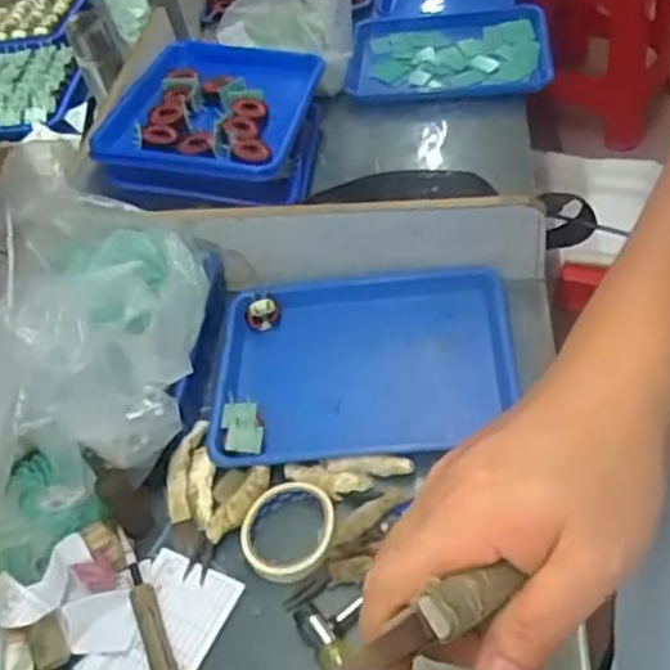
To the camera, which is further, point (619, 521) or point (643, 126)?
point (643, 126)

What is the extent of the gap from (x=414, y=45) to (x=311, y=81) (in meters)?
0.298

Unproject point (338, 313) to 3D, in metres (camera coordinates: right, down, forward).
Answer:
(0.006, -0.029, 0.973)

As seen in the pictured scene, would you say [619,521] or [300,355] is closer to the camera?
[619,521]

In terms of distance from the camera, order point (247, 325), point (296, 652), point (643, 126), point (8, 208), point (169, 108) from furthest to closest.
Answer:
point (643, 126) → point (169, 108) → point (247, 325) → point (8, 208) → point (296, 652)

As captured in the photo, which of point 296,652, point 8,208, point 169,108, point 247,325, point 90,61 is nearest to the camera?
point 296,652

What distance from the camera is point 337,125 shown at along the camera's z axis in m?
1.240

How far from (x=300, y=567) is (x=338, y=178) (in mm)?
639

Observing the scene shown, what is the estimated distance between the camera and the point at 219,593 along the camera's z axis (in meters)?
0.769

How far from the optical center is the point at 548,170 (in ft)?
4.677

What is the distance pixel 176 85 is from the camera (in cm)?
111.7

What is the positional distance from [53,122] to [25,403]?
0.859 metres

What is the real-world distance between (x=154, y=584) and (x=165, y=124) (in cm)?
59.3

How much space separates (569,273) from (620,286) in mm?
1007

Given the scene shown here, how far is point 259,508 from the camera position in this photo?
0.810 meters

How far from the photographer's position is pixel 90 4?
5.591 feet

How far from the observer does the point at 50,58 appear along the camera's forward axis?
1.439 m

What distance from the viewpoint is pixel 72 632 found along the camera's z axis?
0.755 metres

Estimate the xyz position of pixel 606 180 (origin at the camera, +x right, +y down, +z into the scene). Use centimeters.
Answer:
(49.5, -28.2, 139.6)

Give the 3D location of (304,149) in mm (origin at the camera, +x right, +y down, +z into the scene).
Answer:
(-45, -275, 1152)

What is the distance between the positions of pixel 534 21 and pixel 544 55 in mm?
137

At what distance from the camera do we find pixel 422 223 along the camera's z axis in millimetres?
900
